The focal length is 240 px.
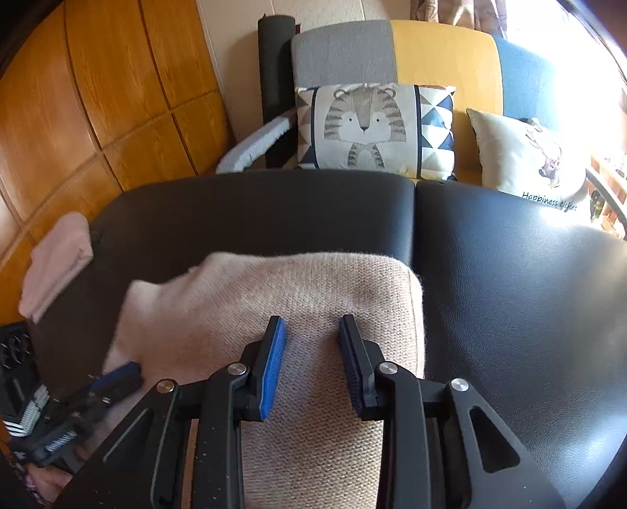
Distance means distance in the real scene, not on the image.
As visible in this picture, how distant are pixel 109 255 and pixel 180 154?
30.68 inches

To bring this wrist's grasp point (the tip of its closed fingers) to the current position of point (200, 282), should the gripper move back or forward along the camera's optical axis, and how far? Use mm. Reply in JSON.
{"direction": "forward", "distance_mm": 43}

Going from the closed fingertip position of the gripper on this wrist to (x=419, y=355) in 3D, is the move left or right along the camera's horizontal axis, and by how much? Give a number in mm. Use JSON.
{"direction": "right", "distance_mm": 55}

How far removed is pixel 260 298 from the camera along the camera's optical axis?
136 mm

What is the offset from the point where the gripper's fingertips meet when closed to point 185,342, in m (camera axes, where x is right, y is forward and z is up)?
(-0.082, 0.008, -0.016)

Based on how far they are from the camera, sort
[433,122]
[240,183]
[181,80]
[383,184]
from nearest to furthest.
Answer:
[383,184] < [240,183] < [433,122] < [181,80]

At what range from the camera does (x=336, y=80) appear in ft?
2.130

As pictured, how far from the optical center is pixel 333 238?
0.837 feet

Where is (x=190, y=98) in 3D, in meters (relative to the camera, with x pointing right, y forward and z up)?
(-0.573, 0.860, 0.792)

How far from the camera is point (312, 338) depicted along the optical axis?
0.370ft

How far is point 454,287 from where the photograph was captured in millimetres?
188

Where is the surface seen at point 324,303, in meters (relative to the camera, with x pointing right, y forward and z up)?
(0.008, 0.125, -0.021)

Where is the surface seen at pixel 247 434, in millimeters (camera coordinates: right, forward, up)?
(-27, 84, -76)

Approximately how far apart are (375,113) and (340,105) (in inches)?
4.33

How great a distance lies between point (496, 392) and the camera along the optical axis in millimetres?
119

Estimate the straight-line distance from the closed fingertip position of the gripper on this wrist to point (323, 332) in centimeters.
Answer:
1.7

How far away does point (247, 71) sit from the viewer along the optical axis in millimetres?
912

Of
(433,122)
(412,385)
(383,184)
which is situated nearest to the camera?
(412,385)

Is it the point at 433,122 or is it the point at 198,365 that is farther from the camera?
the point at 433,122

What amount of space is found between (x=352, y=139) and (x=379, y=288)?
0.643 meters

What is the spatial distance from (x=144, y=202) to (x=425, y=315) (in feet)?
1.927

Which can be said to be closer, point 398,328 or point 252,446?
point 252,446

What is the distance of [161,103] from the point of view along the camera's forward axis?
72.0cm

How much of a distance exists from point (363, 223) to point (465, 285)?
0.130m

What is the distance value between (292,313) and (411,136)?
0.660 m

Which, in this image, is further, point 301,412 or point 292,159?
point 292,159

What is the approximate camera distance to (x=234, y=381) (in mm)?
71
